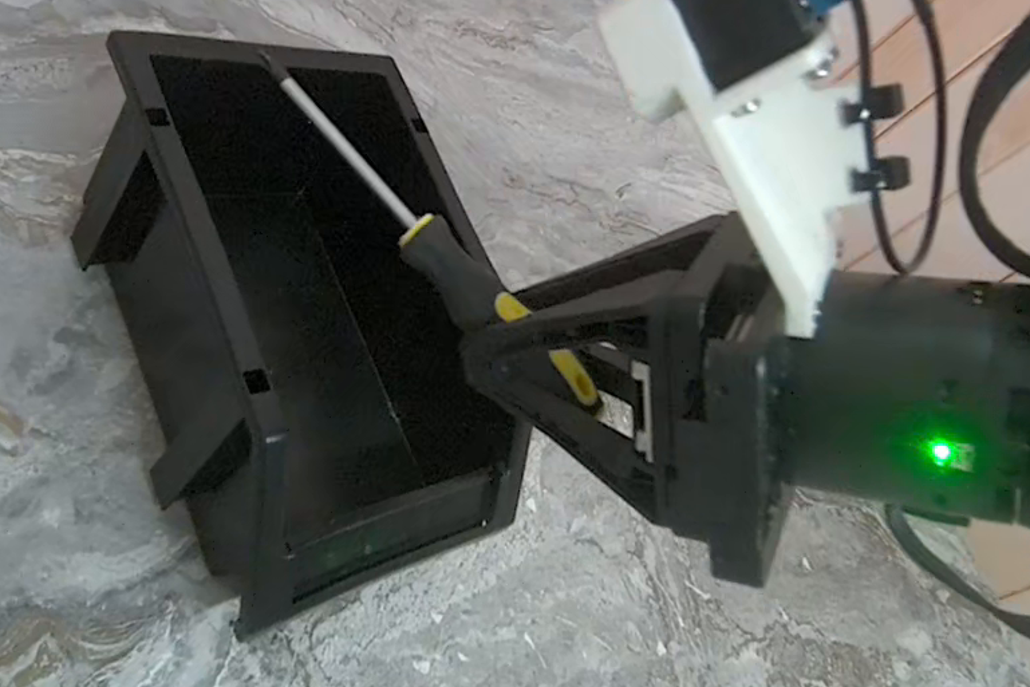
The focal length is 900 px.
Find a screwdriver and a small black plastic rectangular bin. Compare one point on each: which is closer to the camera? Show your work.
Screwdriver: at (474, 296), depth ≈ 28.4 cm
Small black plastic rectangular bin: at (340, 458), depth ≈ 35.2 cm
Compare the depths: 28.4 < 35.2
Closer: screwdriver
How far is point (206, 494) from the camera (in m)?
0.293
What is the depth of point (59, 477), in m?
0.289
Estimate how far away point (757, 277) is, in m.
0.237
